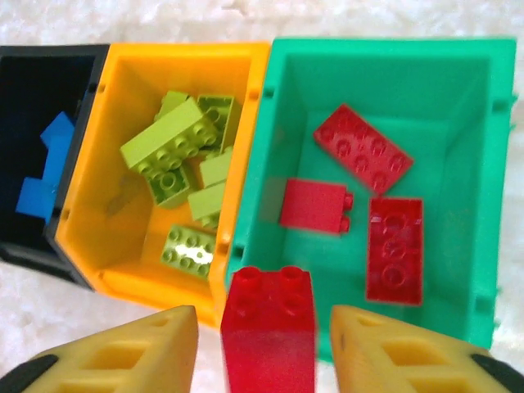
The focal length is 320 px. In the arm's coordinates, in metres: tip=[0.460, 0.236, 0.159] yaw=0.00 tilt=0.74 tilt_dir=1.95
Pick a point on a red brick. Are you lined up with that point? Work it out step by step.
Red brick: at (268, 327)
Where the gripper would land if lowered vertically: (264, 321)
Gap right in the image ≈ 0.001 m
Gap up in the image ≈ -0.002 m
Image right, in the arm's axes = (cos(yaw), sin(yaw)) = (cos(0.00), sin(0.00)) = (1.000, 0.000)
Image up, in the arm's axes = (-sin(yaw), cos(yaw)) = (0.000, 1.000)
Move = gap right * image right + gap up * image up = 0.001 * (1.000, 0.000) + (-0.002) * (0.000, 1.000) = (0.001, -0.002) m
Goal = tip + move = (0.460, 0.236) + (0.001, -0.002) = (0.461, 0.234) m
Distance to move = sqrt(0.001^2 + (-0.002)^2) = 0.002 m
Lined up (within 0.02 m)? 0.002 < 0.02, so yes
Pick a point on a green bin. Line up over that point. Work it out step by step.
Green bin: at (426, 90)
Where the gripper would land if lowered vertically: (264, 321)
Gap right in the image ≈ 0.069 m
Gap up in the image ≈ 0.117 m
Image right, in the arm's axes = (cos(yaw), sin(yaw)) = (cos(0.00), sin(0.00)) = (1.000, 0.000)
Image up, in the arm's axes = (-sin(yaw), cos(yaw)) = (0.000, 1.000)
Move = gap right * image right + gap up * image up = 0.069 * (1.000, 0.000) + 0.117 * (0.000, 1.000) = (0.069, 0.117) m
Goal = tip + move = (0.460, 0.236) + (0.069, 0.117) = (0.529, 0.353) m
Distance to move = sqrt(0.069^2 + 0.117^2) = 0.136 m
Lined up already (within 0.02 m)? 0.136 >= 0.02, so no
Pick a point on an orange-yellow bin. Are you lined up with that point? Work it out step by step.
Orange-yellow bin: at (123, 82)
Where the gripper would land if lowered vertically: (264, 321)
Gap right in the image ≈ -0.127 m
Gap up in the image ≈ 0.147 m
Image right, in the arm's axes = (cos(yaw), sin(yaw)) = (cos(0.00), sin(0.00)) = (1.000, 0.000)
Image up, in the arm's axes = (-sin(yaw), cos(yaw)) = (0.000, 1.000)
Move = gap right * image right + gap up * image up = -0.127 * (1.000, 0.000) + 0.147 * (0.000, 1.000) = (-0.127, 0.147) m
Goal = tip + move = (0.460, 0.236) + (-0.127, 0.147) = (0.333, 0.383) m
Distance to move = sqrt((-0.127)^2 + 0.147^2) = 0.194 m
Lined up (within 0.02 m)? 0.194 >= 0.02, so no
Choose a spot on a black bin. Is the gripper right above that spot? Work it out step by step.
Black bin: at (33, 74)
Where the gripper would land if lowered vertically: (264, 321)
Gap right in the image ≈ -0.219 m
Gap up in the image ≈ 0.173 m
Image right, in the arm's axes = (cos(yaw), sin(yaw)) = (cos(0.00), sin(0.00)) = (1.000, 0.000)
Image up, in the arm's axes = (-sin(yaw), cos(yaw)) = (0.000, 1.000)
Move = gap right * image right + gap up * image up = -0.219 * (1.000, 0.000) + 0.173 * (0.000, 1.000) = (-0.219, 0.173) m
Goal = tip + move = (0.460, 0.236) + (-0.219, 0.173) = (0.241, 0.409) m
Distance to move = sqrt((-0.219)^2 + 0.173^2) = 0.279 m
Lined up (within 0.02 m)? 0.279 >= 0.02, so no
